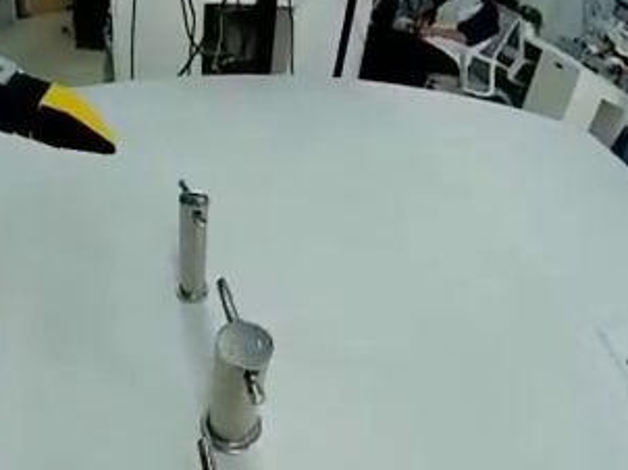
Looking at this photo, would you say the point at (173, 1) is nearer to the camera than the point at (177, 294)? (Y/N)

N.

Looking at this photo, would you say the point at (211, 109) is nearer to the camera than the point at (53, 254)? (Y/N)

N.

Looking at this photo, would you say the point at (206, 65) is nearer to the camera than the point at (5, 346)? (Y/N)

N.

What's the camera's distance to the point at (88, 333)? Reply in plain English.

From the lens, the point at (88, 333) is about 197 millimeters away.

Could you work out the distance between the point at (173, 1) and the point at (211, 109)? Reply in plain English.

Straight-line distance, the point at (173, 1) to the point at (211, 109): 1609 millimeters.

